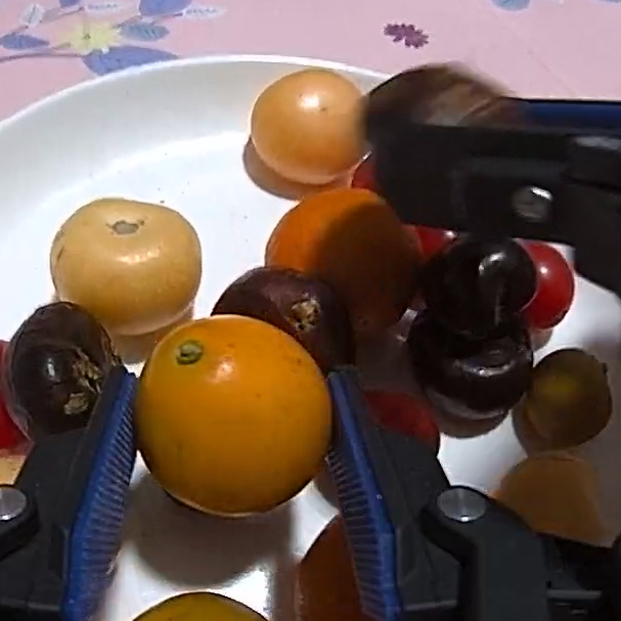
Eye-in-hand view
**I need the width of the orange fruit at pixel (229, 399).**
Roughly 35 mm.

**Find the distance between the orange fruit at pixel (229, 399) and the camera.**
101 mm, roughly.

